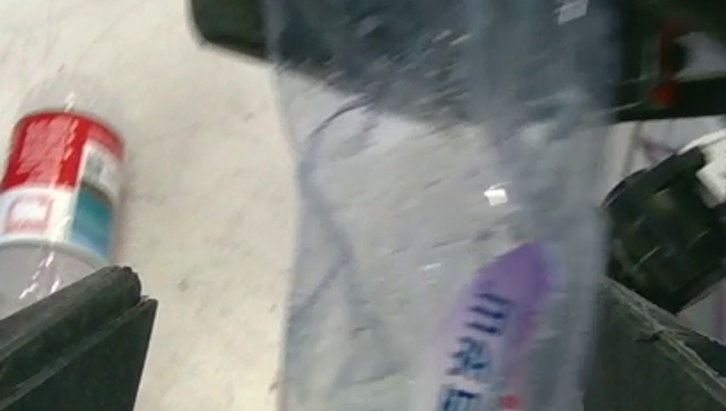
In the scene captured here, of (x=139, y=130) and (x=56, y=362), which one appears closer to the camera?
(x=56, y=362)

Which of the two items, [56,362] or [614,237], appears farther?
[614,237]

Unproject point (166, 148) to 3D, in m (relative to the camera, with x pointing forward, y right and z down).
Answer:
(0.523, -0.132, -0.039)

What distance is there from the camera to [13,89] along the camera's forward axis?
50.8 centimetres

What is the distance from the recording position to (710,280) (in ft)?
1.486

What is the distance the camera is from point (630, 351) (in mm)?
112

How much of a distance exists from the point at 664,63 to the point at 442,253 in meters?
0.062

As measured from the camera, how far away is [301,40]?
0.121 metres

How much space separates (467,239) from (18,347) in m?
0.066

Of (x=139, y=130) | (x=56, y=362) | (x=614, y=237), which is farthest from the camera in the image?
(x=139, y=130)

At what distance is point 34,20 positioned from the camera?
1.802ft

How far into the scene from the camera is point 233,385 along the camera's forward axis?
442 mm

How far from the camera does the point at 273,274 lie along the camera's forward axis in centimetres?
49.5

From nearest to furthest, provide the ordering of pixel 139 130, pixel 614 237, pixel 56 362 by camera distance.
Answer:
pixel 56 362, pixel 614 237, pixel 139 130

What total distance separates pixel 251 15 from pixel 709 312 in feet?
1.933

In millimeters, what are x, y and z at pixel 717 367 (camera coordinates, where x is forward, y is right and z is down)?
(92, 43, 20)

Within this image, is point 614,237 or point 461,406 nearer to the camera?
point 461,406

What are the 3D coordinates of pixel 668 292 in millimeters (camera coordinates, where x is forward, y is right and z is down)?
(454, 182, 52)

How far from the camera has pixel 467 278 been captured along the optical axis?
122mm

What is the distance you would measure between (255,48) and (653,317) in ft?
0.241

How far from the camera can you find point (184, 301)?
0.462m

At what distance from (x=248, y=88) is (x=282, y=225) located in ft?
0.405

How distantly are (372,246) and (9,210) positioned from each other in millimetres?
323
